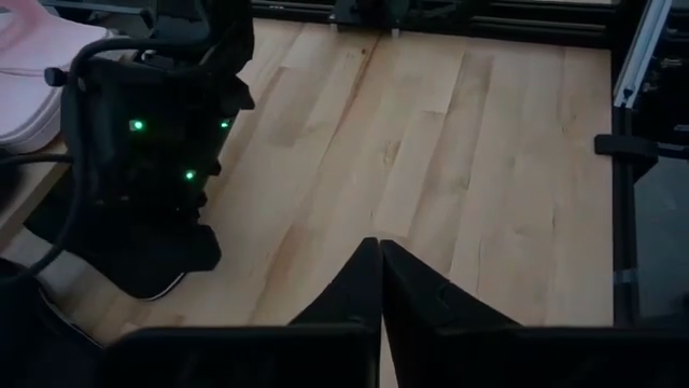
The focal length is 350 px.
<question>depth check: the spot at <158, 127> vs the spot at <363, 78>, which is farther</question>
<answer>Comparing the spot at <363, 78> and the spot at <158, 127>, the more distant object is the spot at <363, 78>.</answer>
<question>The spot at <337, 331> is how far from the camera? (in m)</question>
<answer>The estimated depth of the spot at <337, 331> from the camera is 0.035 m.</answer>
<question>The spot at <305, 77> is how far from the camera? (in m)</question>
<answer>Looking through the camera, the spot at <305, 77> is about 0.553 m away.</answer>
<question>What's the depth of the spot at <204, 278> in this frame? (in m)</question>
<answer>Seen from the camera, the spot at <204, 278> lies at a depth of 0.395 m.</answer>
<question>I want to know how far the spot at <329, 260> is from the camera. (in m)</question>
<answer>Along the camera's viewing axis, the spot at <329, 260> is 0.386 m out.</answer>
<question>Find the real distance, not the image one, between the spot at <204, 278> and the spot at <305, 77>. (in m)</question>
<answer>Taking depth into account, the spot at <204, 278> and the spot at <305, 77> are 0.338 m apart.</answer>
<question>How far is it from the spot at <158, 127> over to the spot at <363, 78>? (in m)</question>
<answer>The spot at <158, 127> and the spot at <363, 78> sit about 0.331 m from each other.</answer>
